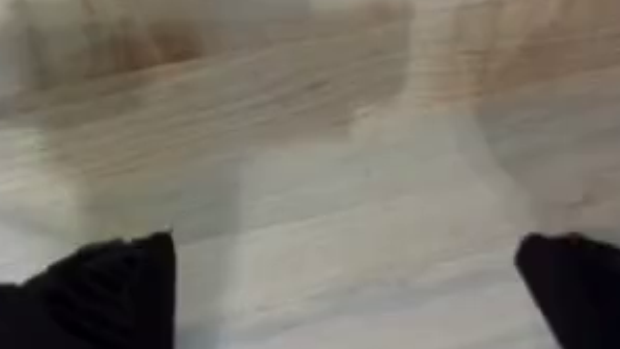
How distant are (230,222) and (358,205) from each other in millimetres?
66

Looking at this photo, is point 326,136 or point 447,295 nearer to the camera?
point 326,136

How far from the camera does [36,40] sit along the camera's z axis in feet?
1.007

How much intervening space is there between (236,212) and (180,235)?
1.18 inches

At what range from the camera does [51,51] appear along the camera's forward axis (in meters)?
0.311

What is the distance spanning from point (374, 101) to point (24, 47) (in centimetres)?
16.5

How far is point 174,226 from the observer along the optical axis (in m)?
0.363

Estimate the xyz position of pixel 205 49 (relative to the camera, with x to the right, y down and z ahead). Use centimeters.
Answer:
(-4.6, -5.5, 33.5)

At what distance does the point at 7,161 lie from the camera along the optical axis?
32.2 cm

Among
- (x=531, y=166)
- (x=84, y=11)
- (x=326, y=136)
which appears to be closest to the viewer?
(x=84, y=11)

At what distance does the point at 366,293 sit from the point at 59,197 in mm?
174

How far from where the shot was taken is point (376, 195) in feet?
1.300

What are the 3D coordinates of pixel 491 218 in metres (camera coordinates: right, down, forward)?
(0.094, 0.024, 0.425)

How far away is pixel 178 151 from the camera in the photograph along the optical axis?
0.349 metres

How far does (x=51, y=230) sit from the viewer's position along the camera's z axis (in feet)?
1.120

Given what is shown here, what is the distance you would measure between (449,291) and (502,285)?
31mm

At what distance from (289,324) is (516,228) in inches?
5.22

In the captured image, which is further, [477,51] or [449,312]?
[449,312]

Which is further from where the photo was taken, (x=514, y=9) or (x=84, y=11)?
(x=514, y=9)

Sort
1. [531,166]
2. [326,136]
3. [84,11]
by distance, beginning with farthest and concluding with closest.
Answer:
[531,166], [326,136], [84,11]

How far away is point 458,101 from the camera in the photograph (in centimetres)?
39.0

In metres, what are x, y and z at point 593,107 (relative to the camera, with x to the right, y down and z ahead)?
(0.141, -0.033, 0.419)

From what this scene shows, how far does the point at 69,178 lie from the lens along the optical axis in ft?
1.101
